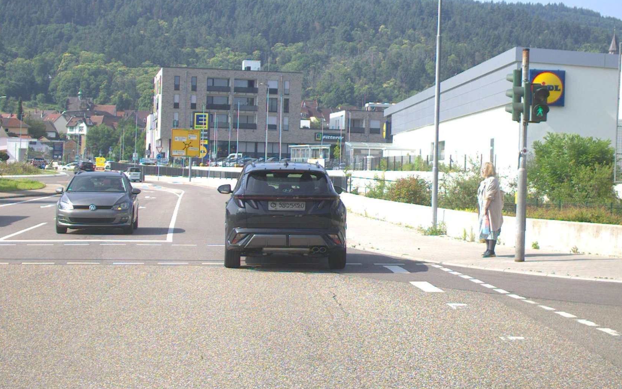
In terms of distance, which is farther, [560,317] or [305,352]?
[560,317]

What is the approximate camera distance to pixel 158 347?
11.2m

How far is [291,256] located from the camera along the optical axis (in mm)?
19090

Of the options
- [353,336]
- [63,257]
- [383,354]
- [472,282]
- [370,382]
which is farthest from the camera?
[63,257]

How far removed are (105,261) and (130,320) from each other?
7932 mm

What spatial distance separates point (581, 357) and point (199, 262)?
11.0 meters

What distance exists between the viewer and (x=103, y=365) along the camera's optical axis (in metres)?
10.1

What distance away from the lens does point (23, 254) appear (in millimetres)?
22233

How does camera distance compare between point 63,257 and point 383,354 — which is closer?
point 383,354

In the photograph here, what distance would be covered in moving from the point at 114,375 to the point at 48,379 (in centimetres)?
53

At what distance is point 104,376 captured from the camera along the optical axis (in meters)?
9.61

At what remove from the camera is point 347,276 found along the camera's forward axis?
18994 mm

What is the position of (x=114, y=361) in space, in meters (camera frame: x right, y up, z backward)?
(-1.56, -1.32, -10.29)

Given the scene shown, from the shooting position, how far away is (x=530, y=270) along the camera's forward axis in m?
20.0

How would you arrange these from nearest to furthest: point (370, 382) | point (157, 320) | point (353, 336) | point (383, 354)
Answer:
point (370, 382), point (383, 354), point (353, 336), point (157, 320)

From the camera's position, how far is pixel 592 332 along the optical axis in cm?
1247

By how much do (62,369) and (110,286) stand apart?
675 centimetres

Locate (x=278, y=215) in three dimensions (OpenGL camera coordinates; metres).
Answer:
(-0.47, -0.30, -18.77)

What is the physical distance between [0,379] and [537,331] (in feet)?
17.8

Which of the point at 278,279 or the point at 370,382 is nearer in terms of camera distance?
the point at 370,382

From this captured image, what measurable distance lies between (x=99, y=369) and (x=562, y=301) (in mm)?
7390

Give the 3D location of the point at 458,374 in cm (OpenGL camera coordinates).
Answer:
(114, -137, -1000)

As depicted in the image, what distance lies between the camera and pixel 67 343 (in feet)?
37.3
